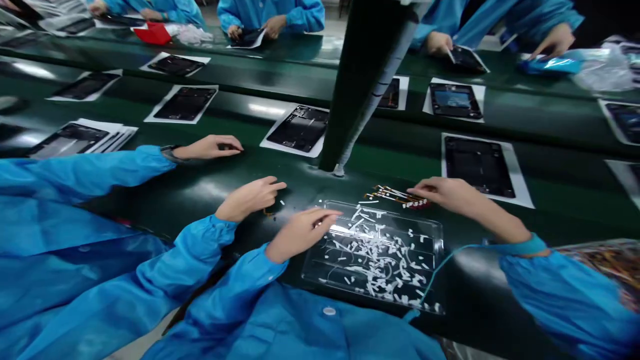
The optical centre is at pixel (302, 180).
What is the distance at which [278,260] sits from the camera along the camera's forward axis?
0.260 metres

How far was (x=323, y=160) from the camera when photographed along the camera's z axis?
1.234ft

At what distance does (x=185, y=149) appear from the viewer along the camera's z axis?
39.3 cm

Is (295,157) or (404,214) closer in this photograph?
(404,214)

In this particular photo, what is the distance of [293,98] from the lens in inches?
23.54

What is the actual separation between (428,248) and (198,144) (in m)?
0.638

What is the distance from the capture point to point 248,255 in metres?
0.274

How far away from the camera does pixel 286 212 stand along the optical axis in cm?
39.4

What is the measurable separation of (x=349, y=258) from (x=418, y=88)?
84.8 cm

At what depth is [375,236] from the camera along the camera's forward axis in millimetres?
357

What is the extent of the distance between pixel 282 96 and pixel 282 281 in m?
0.782

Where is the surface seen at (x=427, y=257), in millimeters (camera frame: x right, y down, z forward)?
(271, 223, 338)

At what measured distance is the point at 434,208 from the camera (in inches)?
15.38

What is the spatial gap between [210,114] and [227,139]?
0.965ft

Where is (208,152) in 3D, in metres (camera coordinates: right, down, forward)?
(-0.248, -0.097, 0.406)

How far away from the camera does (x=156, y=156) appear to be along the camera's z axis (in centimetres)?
38.0

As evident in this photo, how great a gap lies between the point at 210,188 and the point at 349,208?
1.298ft

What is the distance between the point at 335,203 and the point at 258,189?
196 millimetres

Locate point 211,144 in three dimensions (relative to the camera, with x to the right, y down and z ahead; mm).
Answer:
(-239, -125, 404)
